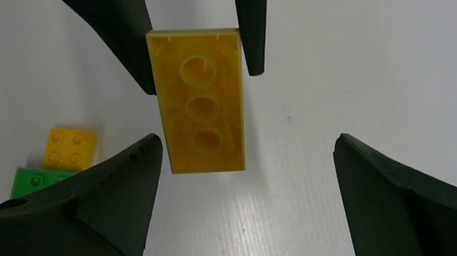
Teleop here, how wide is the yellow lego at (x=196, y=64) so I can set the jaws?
Maybe 29 mm.
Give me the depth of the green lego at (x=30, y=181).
That's 241 mm.
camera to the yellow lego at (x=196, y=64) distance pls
The depth is 114 mm.
